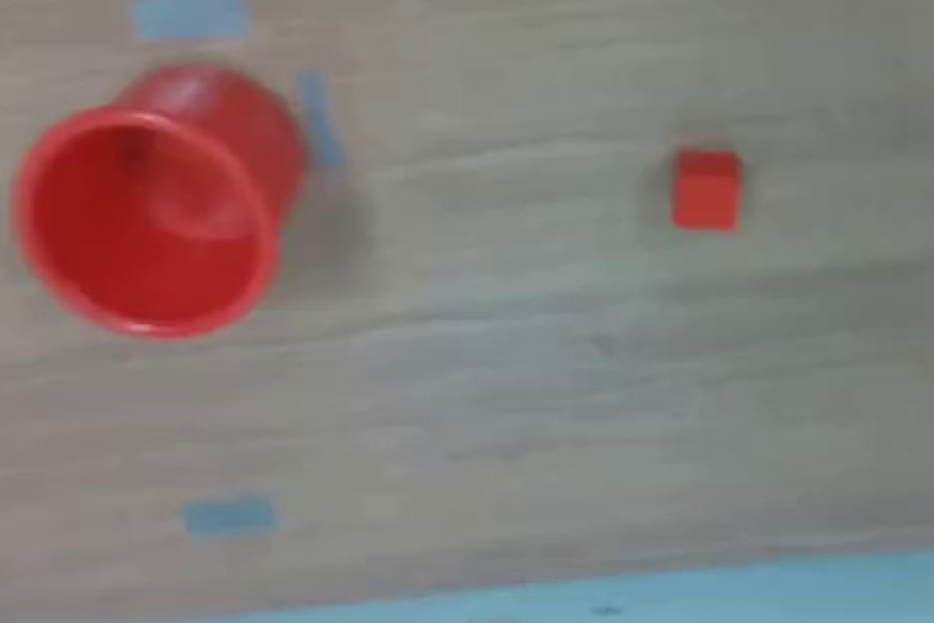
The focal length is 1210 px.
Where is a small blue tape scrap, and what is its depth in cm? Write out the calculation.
Location: (237, 516)
Edges: (186, 522), (273, 512)
Size in the image = sqrt((273 - 186)^2 + (522 - 512)^2) = 88 px
Real size ≈ 4.4 cm
Depth = focal length * real size / size in the image = 1210 * 4.4 / 88 = 60.5 cm
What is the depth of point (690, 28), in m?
0.483
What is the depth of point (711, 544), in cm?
61.0
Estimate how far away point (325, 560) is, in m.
0.618
